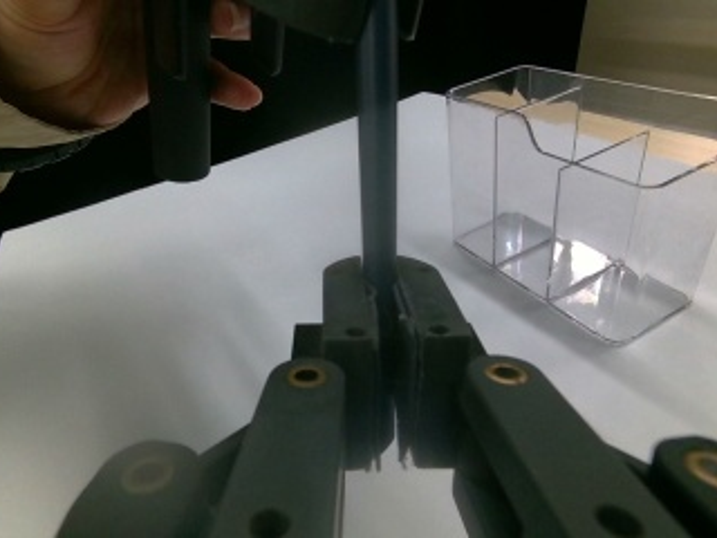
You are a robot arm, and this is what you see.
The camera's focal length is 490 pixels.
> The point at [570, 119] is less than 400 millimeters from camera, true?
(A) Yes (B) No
A
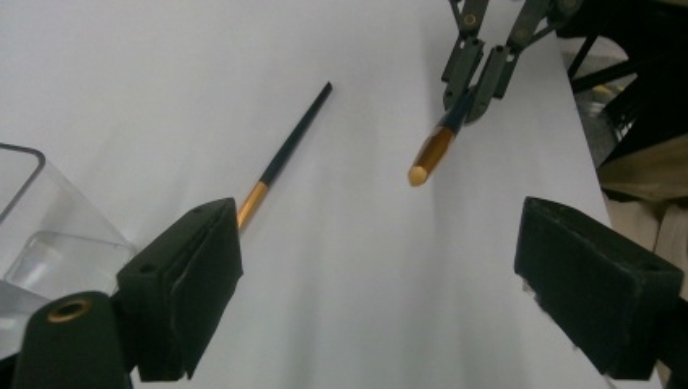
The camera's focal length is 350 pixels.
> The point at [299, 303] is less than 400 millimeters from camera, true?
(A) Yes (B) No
A
